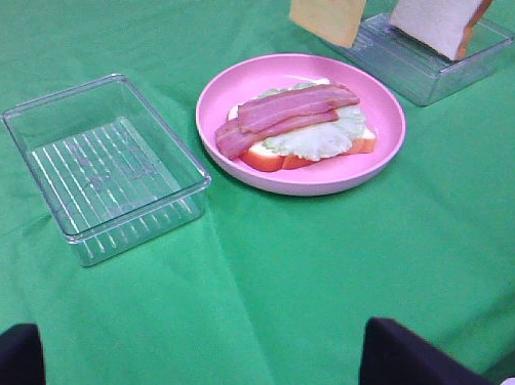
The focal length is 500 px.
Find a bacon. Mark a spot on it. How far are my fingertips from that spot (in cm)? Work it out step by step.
Where the fingertips would meet: pixel (199, 356), depth: about 12.1 cm
Bacon: pixel (260, 113), depth: about 51.6 cm
Forward = object depth - fingertip depth = 51.6 - 12.1 = 39.5 cm
Right of the fingertips: about 6.1 cm
Down from the fingertips: about -14.5 cm
Distance = sqrt(forward^2 + right^2 + down^2) = sqrt(39.5^2 + 6.1^2 + (-14.5)^2) = 42.5 cm
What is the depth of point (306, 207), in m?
0.479
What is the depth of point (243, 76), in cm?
57.9
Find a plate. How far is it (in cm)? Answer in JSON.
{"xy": [244, 81], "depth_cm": 58.0}
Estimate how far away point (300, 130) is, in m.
0.506
